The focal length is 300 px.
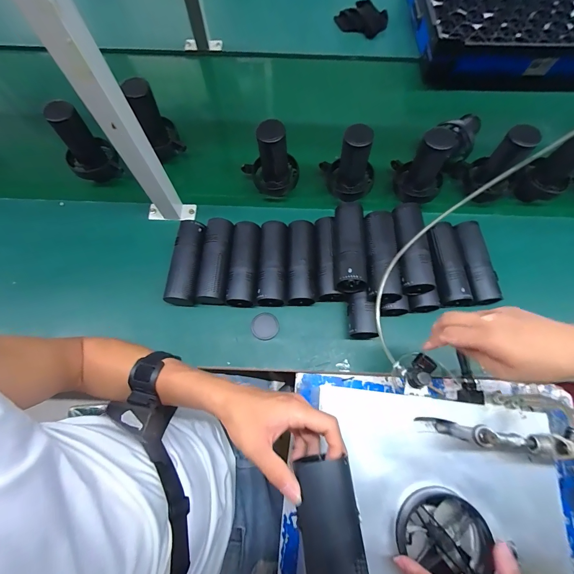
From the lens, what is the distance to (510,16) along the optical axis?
898 millimetres

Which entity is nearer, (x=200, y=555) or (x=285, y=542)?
(x=200, y=555)

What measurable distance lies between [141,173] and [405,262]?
1.623 feet

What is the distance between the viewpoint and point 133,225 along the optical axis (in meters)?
0.67

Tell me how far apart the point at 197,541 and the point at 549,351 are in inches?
17.96

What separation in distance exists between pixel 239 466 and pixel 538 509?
40.6 centimetres

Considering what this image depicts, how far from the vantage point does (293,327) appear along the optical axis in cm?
58.4

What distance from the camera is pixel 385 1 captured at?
907 millimetres

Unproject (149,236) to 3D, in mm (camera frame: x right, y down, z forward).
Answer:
(-302, -110, 665)

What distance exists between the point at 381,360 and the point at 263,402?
1.024 feet

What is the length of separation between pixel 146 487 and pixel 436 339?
37.8 cm

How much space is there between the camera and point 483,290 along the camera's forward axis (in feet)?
1.81

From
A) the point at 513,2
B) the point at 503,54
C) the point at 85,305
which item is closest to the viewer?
the point at 85,305

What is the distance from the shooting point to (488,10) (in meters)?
0.92

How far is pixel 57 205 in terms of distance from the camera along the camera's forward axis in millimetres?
678

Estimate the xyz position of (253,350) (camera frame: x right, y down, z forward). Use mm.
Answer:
(-63, 119, 572)

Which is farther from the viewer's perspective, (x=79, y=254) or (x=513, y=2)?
(x=513, y=2)

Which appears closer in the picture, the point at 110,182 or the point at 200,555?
the point at 200,555

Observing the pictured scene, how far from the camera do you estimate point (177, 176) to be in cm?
74.4

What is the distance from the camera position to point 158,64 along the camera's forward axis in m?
0.89

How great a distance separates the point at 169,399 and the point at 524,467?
44.4 cm

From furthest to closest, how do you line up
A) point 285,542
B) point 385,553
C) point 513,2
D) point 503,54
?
1. point 513,2
2. point 503,54
3. point 285,542
4. point 385,553

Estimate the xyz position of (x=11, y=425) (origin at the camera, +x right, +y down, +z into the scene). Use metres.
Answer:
(-0.213, 0.107, 0.234)
